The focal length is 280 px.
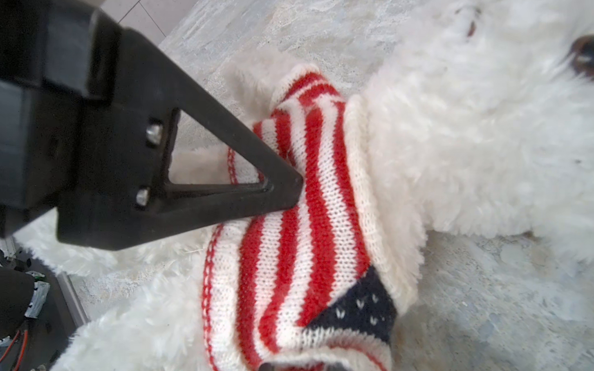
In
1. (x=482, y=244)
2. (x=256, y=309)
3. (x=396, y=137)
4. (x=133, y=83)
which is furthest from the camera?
(x=482, y=244)

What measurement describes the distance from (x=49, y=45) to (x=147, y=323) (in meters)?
0.106

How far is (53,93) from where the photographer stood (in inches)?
2.82

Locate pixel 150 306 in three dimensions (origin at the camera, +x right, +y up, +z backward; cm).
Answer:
(-7.0, -5.4, -12.5)

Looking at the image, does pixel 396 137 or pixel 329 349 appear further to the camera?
pixel 396 137

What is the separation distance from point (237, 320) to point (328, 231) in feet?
0.163

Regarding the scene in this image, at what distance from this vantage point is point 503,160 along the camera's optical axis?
11.7cm

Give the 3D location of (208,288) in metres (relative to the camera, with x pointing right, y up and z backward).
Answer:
(-0.038, -0.042, -0.114)

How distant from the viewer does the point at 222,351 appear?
102mm

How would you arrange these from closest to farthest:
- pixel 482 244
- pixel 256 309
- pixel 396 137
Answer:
pixel 256 309
pixel 396 137
pixel 482 244

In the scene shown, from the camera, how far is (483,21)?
113mm

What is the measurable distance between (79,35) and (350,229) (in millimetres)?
97

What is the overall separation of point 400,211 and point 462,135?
39 mm

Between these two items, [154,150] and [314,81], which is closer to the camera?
[154,150]

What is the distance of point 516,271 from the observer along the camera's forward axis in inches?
5.70

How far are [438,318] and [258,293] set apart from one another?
0.106 meters

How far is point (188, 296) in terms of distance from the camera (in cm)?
12.3

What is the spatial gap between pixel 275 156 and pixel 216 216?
0.033m

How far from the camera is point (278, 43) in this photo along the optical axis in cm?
36.1

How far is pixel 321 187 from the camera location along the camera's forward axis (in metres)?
0.122

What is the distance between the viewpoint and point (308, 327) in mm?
94

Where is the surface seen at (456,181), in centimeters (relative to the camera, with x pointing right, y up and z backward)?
(7.1, 0.1, -12.4)

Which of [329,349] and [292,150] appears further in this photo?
[292,150]
